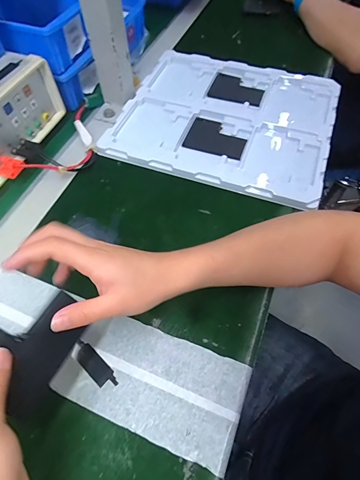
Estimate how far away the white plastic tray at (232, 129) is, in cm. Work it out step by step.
Endpoints: (96, 142), (323, 184)
Real size ≈ 36.5 cm
Apparent size = √((323 - 96)² + (184 - 142)²) = 231 px
Focal length ≈ 300 px
Depth = focal length × real size / apparent size = 300 × 36.5 / 231 = 47.4 cm
